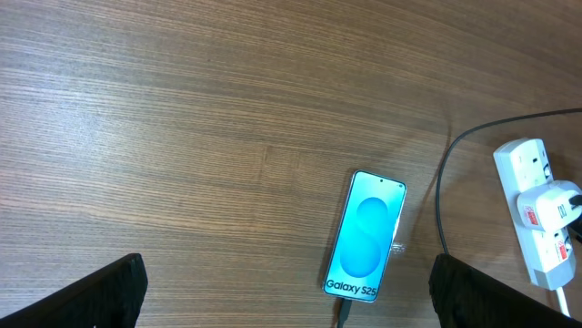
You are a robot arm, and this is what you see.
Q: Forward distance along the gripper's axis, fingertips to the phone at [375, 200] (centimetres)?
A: Looks like 22 centimetres.
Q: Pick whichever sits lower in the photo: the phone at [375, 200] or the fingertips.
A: The fingertips are lower in the photo.
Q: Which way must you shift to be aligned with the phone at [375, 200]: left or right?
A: Right.
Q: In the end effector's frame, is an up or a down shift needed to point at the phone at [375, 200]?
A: Shift down.
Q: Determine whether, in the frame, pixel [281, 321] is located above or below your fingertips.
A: In the frame, pixel [281, 321] is below the fingertips.
